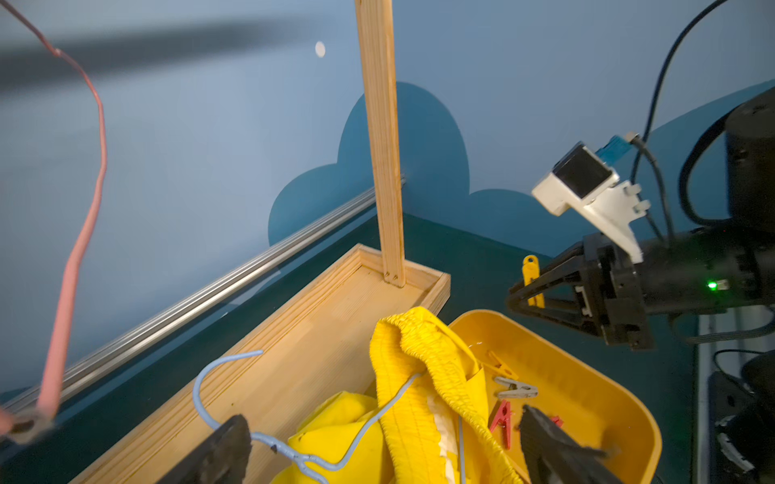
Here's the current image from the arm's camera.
Say how far the tool tip is from the yellow tub at [609, 422]. Tell me briefly. The fingertips are 39.0 centimetres from the yellow tub at [609, 422].
Left/right offset of the red clothespin at [501, 420] with respect to the end effector? Tell me briefly. From here, 15.7 centimetres to the right.
The yellow clothespin at [531, 271] is to the right of the end effector, true? Reply YES or NO. YES.
